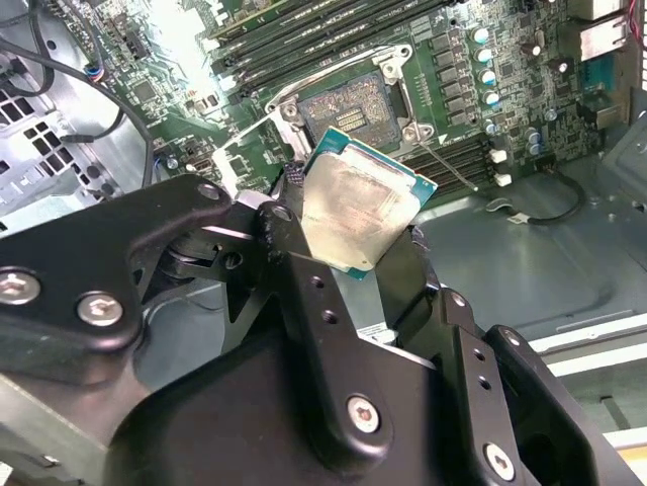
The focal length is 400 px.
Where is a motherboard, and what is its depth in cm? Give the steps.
Pixel: (466, 80)
Edge pixels: (120, 96), (584, 96)
Apparent size = 584 − 120 = 464 px
Actual size ≈ 31.3 cm
Distance from the camera = focal length × actual size ÷ apparent size = 400 × 31.3 ÷ 464 = 27.0 cm
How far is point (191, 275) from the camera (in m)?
0.101
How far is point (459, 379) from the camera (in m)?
0.083
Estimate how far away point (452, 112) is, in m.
0.273
